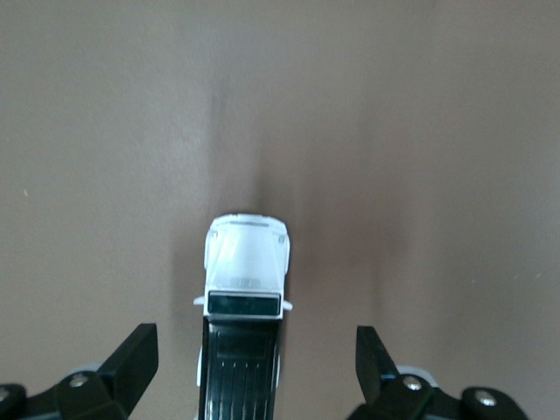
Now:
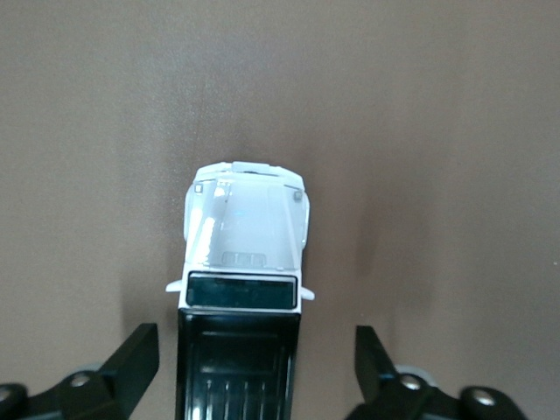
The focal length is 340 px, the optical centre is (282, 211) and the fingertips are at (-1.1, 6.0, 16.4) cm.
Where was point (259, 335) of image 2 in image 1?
[255, 333]
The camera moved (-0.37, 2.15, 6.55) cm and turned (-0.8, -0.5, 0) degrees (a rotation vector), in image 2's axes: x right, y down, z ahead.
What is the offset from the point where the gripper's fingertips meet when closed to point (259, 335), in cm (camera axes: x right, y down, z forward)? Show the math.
Same point in image 1: (255, 333)
Lens distortion: small
With the camera's turn undone = (255, 333) rotated by (0.8, 0.5, 0) degrees = (258, 328)
Parallax in y = 328 - 335 = -7 px, too small to triangulate
Depth ≈ 12.4 cm
Right of the camera = (x - centre x) × depth / focal length = (259 - 282) × 12.4 / 340 = -0.8 cm
Down from the camera = (y - centre y) × depth / focal length = (335 - 211) × 12.4 / 340 = 4.5 cm
Offset = (right, down, depth) - fingertips = (-0.8, 4.5, 12.4) - (-1.1, 6.0, 16.4) = (0.3, -1.5, -4.0) cm
If I closed now, would that point be between the fingertips? no
